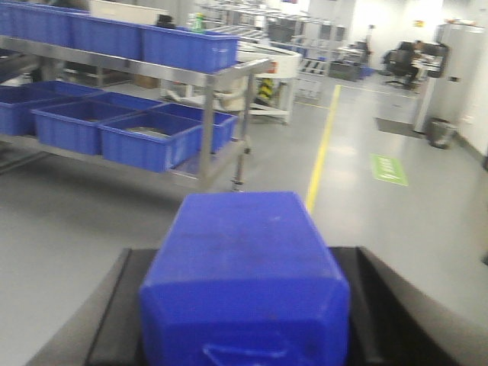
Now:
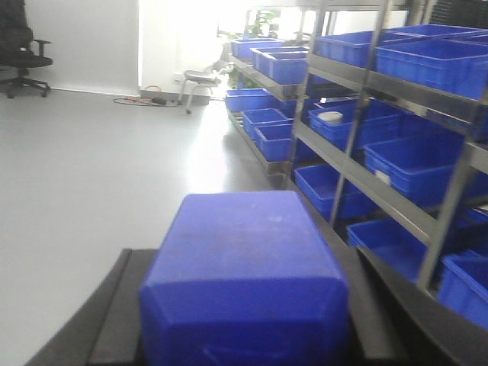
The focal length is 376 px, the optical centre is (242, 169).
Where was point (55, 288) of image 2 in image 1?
[56, 287]
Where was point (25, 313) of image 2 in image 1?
[27, 312]
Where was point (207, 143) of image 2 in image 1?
hidden
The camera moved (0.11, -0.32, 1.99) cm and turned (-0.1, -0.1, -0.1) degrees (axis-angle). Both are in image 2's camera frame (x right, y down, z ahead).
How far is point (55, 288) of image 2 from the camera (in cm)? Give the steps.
Same point in image 1: (56, 287)
Lens distortion: small
Corrected for the turn = (56, 287) rotated by (0.1, 0.1, 0.1) degrees = (57, 286)
Disparity in x = 57 - 55 = 2 px, too small to triangulate
Depth by eye ≈ 147.7 cm
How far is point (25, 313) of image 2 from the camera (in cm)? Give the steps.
Same point in image 1: (27, 312)
Lens distortion: small
Corrected for the turn = (27, 312) rotated by (0.1, 0.1, 0.1) degrees = (28, 311)
Disparity in x = 28 - 25 = 3 px, too small to triangulate
Depth by eye ≈ 135.0 cm
